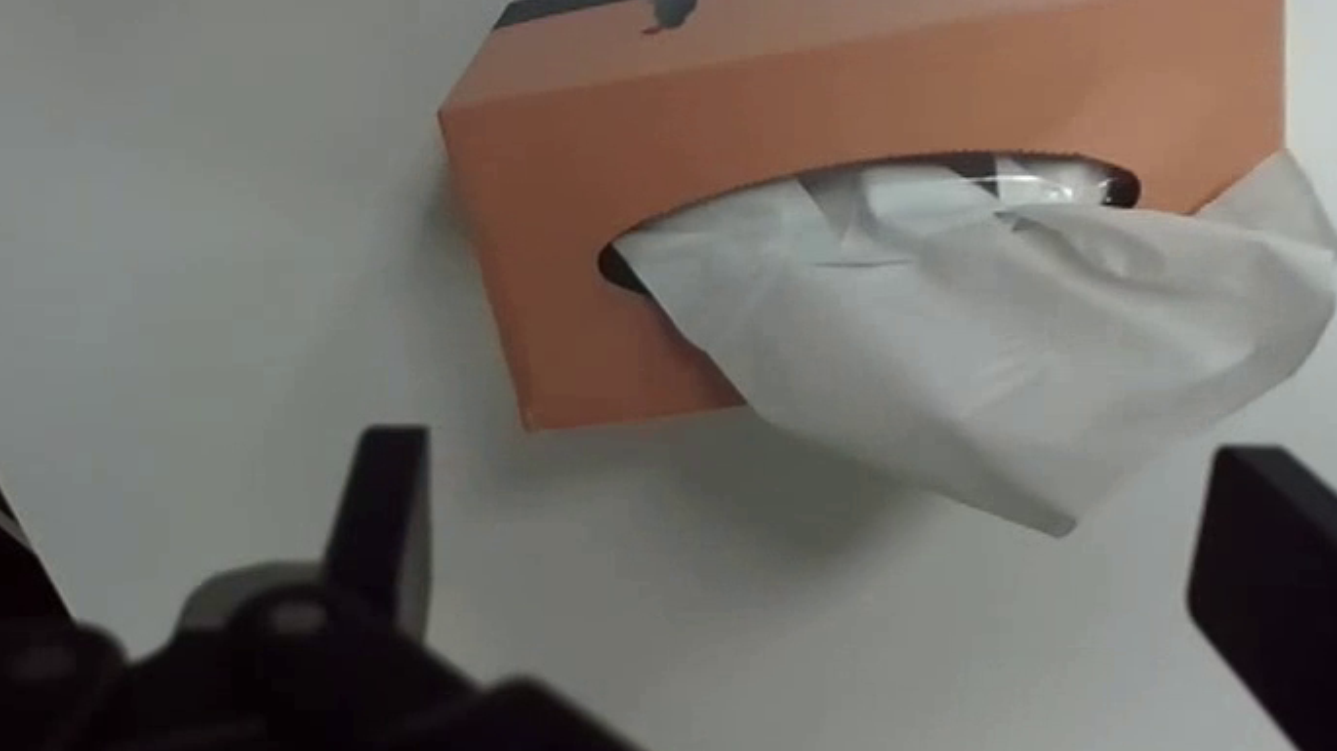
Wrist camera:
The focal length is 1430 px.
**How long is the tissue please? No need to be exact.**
162 mm.

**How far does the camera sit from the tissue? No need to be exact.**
383 mm.

